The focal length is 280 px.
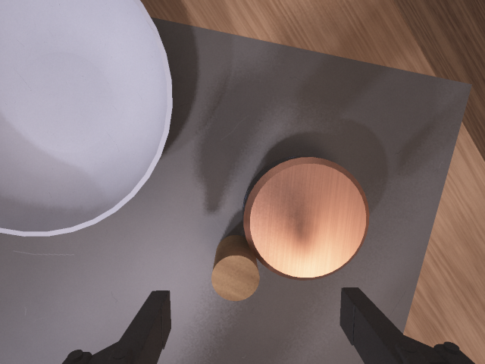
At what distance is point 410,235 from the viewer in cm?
22.5

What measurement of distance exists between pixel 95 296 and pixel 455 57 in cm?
116.5

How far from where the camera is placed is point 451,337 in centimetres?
23.8

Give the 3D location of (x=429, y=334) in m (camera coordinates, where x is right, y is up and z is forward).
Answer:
(0.157, -0.128, 0.237)

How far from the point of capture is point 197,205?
0.217 m

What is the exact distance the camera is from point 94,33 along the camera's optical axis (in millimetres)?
192

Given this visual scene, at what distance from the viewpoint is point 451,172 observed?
0.722 ft

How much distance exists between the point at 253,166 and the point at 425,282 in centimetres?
17.0

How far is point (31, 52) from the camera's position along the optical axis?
196 millimetres

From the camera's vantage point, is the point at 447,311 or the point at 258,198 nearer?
the point at 258,198

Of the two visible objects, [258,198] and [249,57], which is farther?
[249,57]

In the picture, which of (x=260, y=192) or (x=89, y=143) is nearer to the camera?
(x=260, y=192)

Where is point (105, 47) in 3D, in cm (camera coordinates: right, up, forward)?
(-9.5, 9.3, 19.5)

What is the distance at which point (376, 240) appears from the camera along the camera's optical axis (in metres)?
0.225

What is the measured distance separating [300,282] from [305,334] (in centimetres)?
4.5

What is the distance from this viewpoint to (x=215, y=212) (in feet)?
0.717

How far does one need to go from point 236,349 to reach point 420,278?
16.2 centimetres
